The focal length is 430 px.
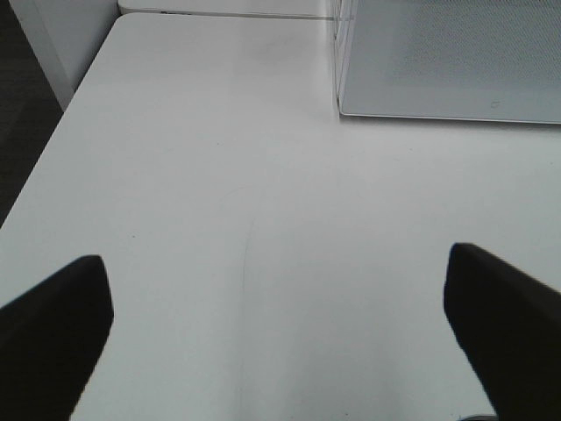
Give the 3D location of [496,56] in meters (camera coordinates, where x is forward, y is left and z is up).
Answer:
(0.460, -0.229, 0.142)

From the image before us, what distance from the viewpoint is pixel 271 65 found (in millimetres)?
624

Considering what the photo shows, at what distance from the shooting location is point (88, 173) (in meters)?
0.488

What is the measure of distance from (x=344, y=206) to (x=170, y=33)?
41.0 cm

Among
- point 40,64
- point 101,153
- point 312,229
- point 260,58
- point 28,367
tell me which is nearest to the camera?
point 28,367

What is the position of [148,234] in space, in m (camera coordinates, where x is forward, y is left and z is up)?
(0.436, 0.131, -0.044)

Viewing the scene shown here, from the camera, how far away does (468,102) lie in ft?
1.671

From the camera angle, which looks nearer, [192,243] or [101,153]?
[192,243]

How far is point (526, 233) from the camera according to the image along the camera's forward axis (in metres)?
0.443

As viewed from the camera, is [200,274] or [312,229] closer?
[200,274]

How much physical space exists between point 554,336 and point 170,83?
57.7 centimetres

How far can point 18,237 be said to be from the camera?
432 millimetres

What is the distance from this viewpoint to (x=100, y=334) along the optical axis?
0.115 meters

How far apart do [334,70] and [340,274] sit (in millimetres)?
324

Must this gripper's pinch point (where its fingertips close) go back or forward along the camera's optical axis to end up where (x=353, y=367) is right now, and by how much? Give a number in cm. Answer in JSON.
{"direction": "forward", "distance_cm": 23.6}

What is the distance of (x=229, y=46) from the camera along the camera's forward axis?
0.652 meters

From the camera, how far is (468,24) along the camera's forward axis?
43.3 centimetres

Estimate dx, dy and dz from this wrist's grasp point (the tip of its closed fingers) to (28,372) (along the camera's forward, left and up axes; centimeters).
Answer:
(-3.6, 4.8, -0.3)

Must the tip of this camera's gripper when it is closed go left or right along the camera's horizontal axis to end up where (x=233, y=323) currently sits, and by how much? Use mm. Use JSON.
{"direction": "left", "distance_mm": 39}

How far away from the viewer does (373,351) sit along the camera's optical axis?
1.200ft

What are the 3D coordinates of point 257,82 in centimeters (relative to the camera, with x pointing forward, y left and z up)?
(59.7, 3.0, 14.9)

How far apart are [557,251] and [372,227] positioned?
17.9 cm

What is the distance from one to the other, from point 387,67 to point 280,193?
180mm

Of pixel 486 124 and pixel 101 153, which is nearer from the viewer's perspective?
pixel 101 153

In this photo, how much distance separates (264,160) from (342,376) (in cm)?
25.0

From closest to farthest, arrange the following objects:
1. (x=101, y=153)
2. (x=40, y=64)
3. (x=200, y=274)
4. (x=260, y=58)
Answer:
(x=200, y=274)
(x=101, y=153)
(x=40, y=64)
(x=260, y=58)

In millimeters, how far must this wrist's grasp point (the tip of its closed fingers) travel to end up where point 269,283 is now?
288
